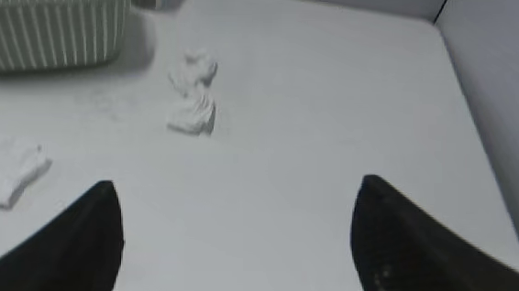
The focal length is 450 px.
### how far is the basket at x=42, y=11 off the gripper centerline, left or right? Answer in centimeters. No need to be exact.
18cm left.

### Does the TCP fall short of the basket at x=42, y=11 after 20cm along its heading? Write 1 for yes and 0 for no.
1

